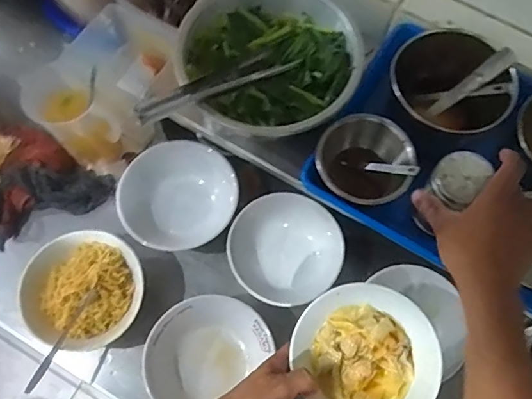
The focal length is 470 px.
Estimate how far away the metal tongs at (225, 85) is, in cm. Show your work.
Endpoints: (139, 120), (300, 60)
Real span: about 20.0 cm
Span in the image = sqrt((300 - 139)^2 + (120 - 60)^2) = 172 px
Distance = focal length * real span / span in the image = 470 * 20.0 / 172 = 54.7 cm
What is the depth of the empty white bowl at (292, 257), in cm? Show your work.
Endpoints: (225, 249), (345, 249)
Real span: about 16.3 cm
Span in the image = 345 - 225 = 120 px
Distance = focal length * real span / span in the image = 470 * 16.3 / 120 = 63.8 cm
